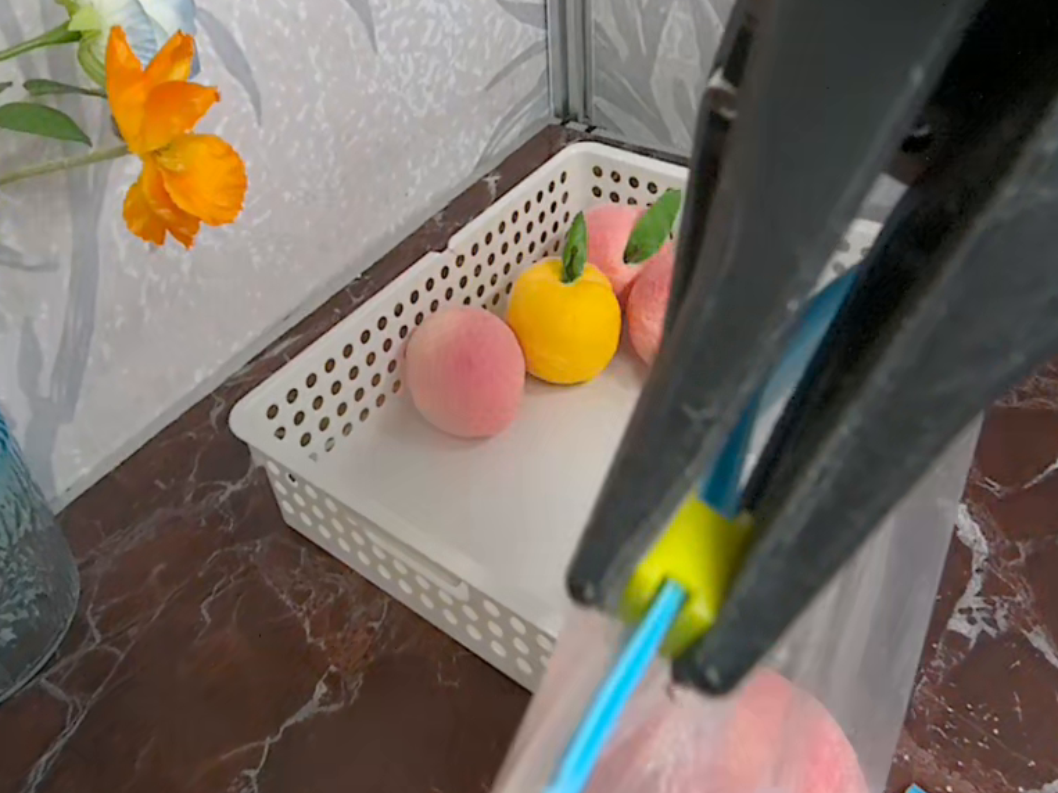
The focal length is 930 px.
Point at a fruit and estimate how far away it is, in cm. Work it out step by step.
Pixel: (465, 362)
Endpoints: (402, 372), (524, 372)
Apparent span = 524 - 402 = 122 px
True span ≈ 7.2 cm
Depth = focal length × true span / apparent span = 930 × 7.2 / 122 = 54.9 cm
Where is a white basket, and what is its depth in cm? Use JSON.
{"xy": [363, 454], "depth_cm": 57.4}
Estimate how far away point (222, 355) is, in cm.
68.9
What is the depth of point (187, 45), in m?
0.330
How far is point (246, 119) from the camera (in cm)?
65.5
